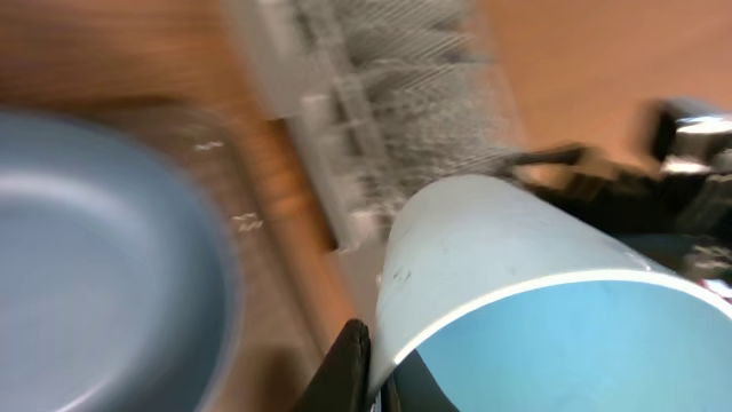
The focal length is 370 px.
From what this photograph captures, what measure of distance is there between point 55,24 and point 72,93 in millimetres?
50

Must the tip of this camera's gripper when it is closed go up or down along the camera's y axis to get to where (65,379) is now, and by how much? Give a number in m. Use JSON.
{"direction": "down", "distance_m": 0.067}

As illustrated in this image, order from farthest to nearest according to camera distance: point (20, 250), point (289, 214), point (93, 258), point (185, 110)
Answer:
1. point (289, 214)
2. point (185, 110)
3. point (93, 258)
4. point (20, 250)

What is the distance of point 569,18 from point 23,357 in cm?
77.8

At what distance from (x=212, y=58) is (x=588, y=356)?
0.369 metres

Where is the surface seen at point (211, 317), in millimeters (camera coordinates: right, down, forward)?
(-107, 75, 251)

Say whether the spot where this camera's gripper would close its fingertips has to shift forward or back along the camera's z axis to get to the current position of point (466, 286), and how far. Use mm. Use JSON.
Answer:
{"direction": "back", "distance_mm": 20}

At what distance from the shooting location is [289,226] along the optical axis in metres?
0.377

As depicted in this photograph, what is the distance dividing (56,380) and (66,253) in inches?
2.89

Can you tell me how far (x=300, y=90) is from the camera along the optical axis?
35.2cm

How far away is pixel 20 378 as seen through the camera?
201 millimetres

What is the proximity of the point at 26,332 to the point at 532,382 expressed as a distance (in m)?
0.262

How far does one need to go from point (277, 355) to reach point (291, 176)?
0.176 m

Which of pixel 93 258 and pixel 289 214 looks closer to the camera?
pixel 93 258

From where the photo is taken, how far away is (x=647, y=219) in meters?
0.246

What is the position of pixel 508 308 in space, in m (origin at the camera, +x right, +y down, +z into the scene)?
(0.052, 0.037, 0.137)

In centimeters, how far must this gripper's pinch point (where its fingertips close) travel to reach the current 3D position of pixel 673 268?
20.4

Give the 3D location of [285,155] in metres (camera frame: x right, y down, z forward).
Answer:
(-0.089, -0.055, 0.394)

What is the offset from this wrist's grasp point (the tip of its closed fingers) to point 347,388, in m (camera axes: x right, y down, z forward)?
(-0.003, -0.004, -0.035)

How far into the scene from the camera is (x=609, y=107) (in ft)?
2.056

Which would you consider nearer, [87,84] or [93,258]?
[93,258]

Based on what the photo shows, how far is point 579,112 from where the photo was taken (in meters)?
0.653

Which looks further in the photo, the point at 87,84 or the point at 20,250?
the point at 87,84

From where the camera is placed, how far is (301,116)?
0.359 metres

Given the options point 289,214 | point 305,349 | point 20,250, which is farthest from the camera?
point 289,214

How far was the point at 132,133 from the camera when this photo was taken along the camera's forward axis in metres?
0.276

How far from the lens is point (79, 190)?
24.1cm
